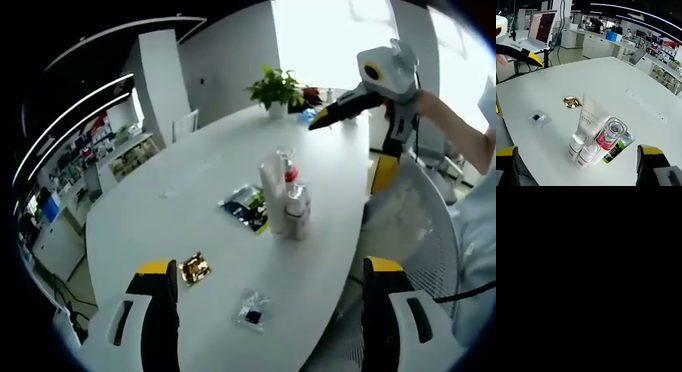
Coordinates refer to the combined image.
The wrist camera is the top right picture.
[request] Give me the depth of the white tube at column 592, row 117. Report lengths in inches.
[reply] approximately 7.4in
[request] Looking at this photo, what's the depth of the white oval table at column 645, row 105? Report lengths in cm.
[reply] approximately 54.1cm
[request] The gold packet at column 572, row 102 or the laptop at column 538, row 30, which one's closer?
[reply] the gold packet
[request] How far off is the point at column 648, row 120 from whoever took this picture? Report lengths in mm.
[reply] approximately 443mm
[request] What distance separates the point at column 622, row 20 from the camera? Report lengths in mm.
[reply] approximately 4746mm
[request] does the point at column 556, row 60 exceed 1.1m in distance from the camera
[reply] yes
